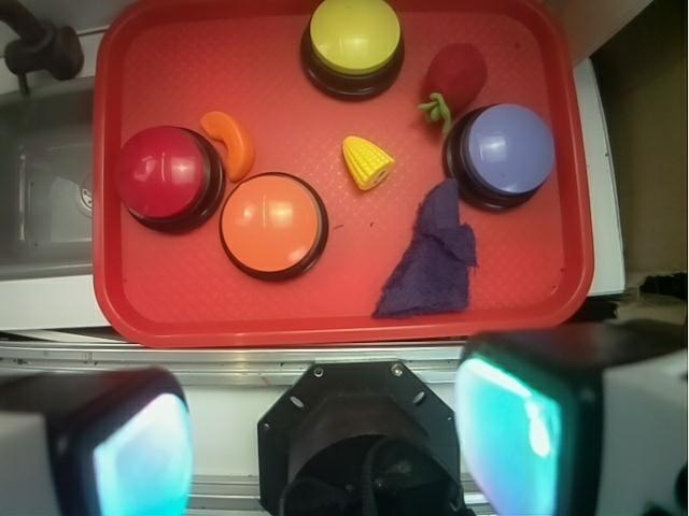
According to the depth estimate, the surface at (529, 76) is 0.299 m from the camera.
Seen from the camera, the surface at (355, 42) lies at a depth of 0.263 m.
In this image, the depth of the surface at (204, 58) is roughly 0.295 m.
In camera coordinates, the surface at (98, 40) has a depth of 0.299 m.
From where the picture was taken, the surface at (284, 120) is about 0.292 m away.
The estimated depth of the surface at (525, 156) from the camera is 0.263 m.
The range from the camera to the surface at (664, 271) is 0.266 m.
